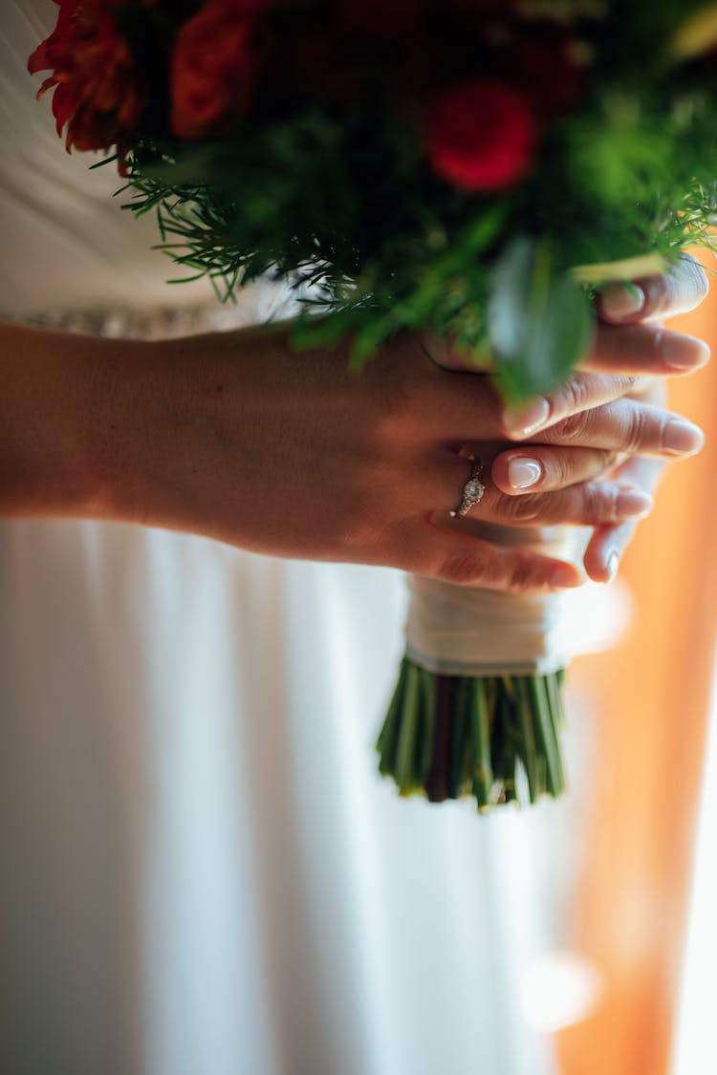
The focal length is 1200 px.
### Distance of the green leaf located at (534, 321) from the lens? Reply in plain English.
About 0.369 m from the camera.

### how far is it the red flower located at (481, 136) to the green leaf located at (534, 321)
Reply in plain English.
That's roughly 0.058 m.

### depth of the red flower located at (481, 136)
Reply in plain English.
0.360 m.

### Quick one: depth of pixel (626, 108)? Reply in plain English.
Roughly 0.362 m.

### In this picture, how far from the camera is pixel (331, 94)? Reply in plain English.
Roughly 0.378 m.

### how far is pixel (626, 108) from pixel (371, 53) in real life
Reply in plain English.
approx 0.080 m

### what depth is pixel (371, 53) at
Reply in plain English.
Around 0.370 m.

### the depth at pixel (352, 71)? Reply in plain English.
0.372 m or so.

